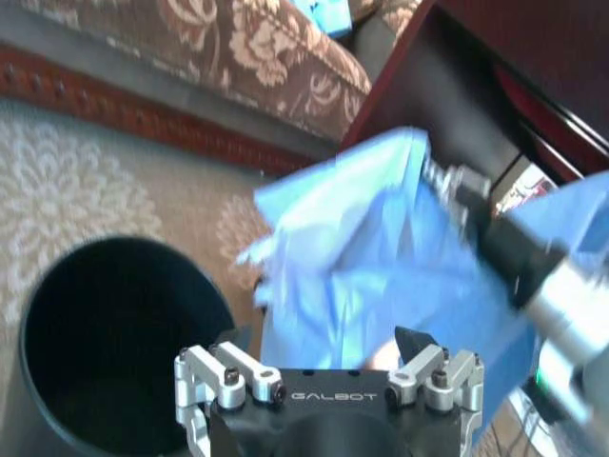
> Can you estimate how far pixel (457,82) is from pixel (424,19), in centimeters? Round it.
21 cm
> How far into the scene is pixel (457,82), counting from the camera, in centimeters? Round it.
75 cm
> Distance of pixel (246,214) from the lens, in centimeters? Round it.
104 cm
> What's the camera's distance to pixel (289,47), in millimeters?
834 mm
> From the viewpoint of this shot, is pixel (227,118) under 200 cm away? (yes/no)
Yes
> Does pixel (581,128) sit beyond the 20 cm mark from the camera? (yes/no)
Yes
